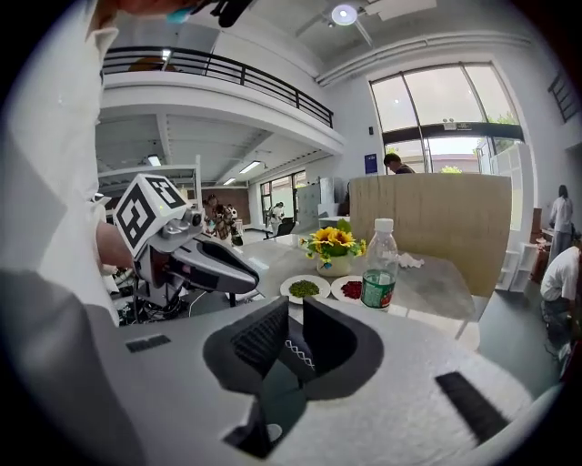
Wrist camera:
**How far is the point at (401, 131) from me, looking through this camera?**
7.6 feet.

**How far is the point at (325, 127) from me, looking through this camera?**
8.6 feet.

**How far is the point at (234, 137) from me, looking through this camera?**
8.4 feet.

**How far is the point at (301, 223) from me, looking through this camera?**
14.1 feet.

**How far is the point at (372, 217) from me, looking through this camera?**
2.6 feet.

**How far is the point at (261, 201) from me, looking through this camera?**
19.3 feet.

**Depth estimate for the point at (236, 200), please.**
19.0 feet.

